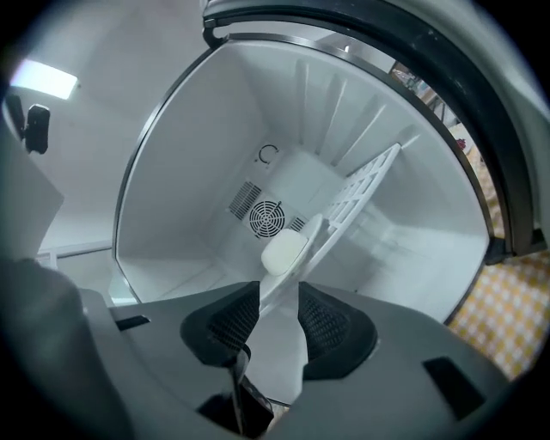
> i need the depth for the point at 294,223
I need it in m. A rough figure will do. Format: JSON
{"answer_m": 0.28}
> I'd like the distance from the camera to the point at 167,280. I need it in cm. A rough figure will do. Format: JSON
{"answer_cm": 18}
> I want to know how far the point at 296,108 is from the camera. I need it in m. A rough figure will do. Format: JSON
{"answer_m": 0.15}
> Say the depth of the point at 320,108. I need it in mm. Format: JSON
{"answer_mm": 125}
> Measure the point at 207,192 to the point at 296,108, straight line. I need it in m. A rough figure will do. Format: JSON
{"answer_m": 0.23}
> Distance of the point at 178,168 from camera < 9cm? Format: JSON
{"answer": false}
